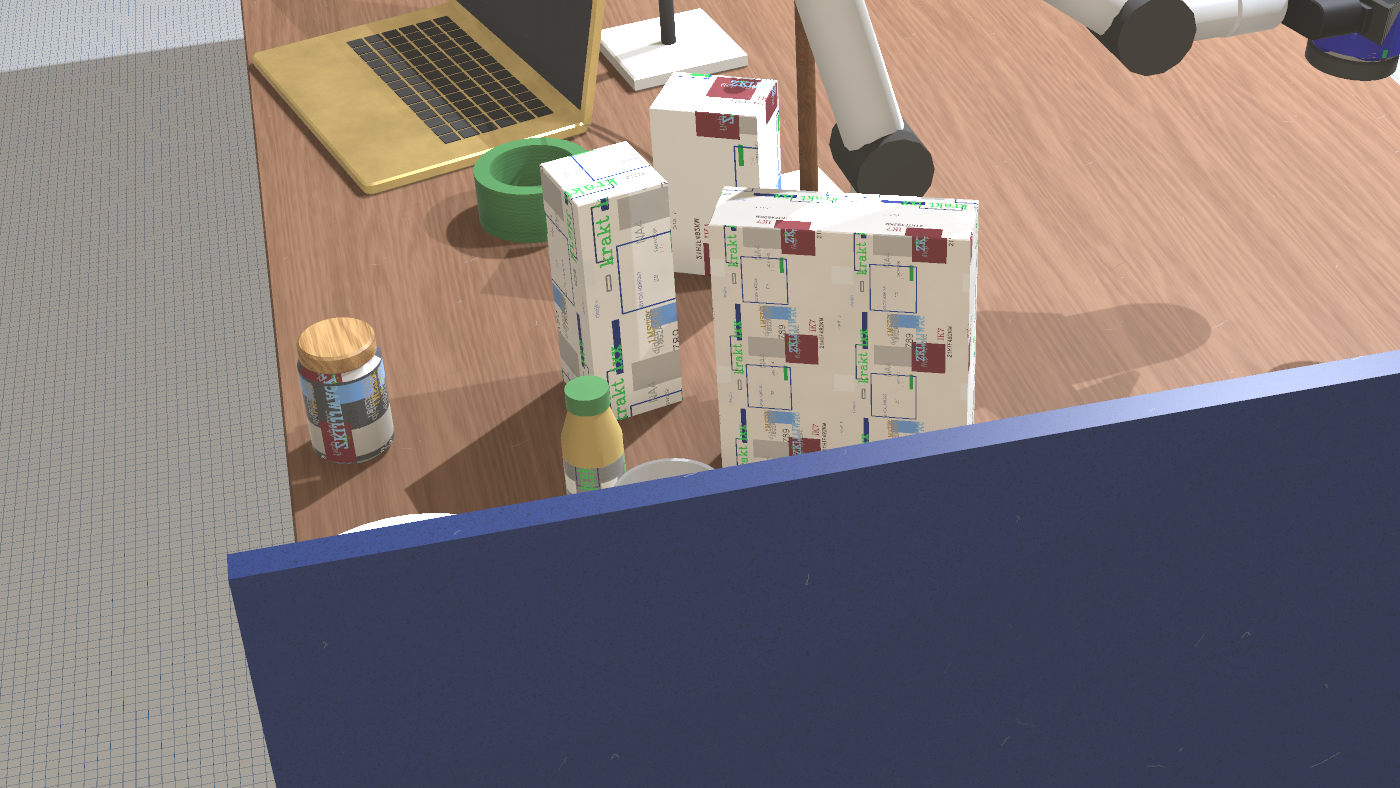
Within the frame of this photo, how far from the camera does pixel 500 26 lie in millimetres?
2145

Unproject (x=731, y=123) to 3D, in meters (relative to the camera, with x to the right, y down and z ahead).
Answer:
(0.025, -0.215, 1.703)

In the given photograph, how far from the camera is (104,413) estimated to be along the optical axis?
289.4cm

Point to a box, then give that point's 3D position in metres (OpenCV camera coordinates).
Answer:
(711,151), at (0.009, -0.195, 1.723)

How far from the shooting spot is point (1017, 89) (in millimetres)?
2043

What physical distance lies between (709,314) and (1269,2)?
1.658ft

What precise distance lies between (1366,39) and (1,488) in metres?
1.878

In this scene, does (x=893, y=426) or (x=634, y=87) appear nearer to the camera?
(x=893, y=426)

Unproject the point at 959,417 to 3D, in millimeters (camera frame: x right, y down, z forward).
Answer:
(180, 16, 1483)

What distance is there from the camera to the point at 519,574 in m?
1.069

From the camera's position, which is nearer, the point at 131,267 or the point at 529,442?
the point at 529,442

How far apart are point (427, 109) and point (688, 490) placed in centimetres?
106.1

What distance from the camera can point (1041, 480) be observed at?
1109 millimetres

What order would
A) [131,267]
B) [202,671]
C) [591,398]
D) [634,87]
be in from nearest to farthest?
[591,398]
[634,87]
[202,671]
[131,267]

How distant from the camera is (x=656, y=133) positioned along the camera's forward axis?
1.728 m

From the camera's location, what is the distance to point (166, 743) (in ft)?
7.722

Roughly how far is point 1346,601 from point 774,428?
1.484ft

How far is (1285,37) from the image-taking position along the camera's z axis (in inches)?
82.83
